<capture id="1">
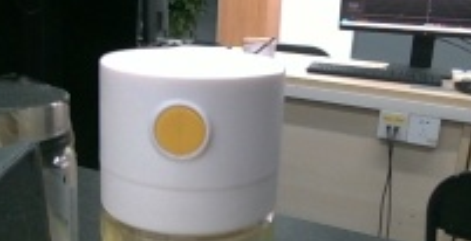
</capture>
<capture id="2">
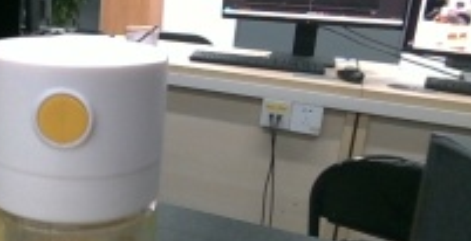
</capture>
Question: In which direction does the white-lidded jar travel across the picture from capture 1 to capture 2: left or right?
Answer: left

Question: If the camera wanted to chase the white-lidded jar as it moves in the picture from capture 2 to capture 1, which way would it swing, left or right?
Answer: right

